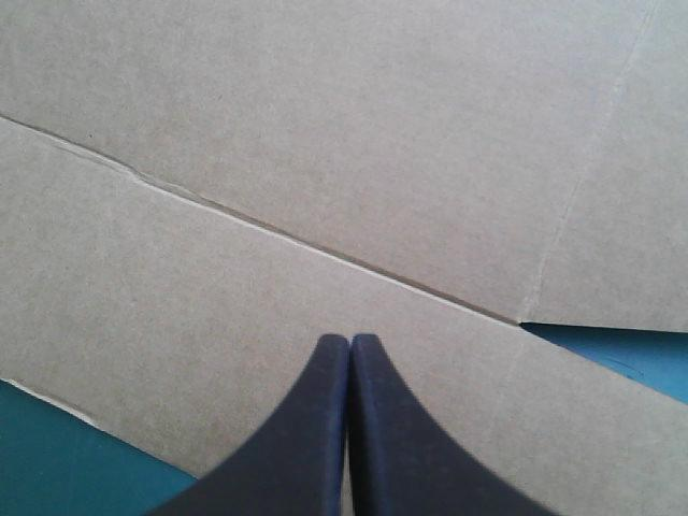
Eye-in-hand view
Prompt: Depth estimate for the point at (63, 65), please.
Response: 26.3 cm

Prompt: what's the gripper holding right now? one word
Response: Nothing

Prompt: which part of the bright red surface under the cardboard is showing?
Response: The surface under the cardboard is teal-blue, not red, and it shows at the lower left and on the right.

Prompt: Is the point at (201, 462) further back in the scene than the point at (149, 160)? (yes/no)
Response: no

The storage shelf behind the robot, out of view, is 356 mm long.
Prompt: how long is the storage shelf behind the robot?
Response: The storage shelf is 356 mm long.

Prompt: Please report the distance between the lens and the point at (486, 359).
Response: 21.0 cm

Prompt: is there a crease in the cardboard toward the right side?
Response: Yes, there is

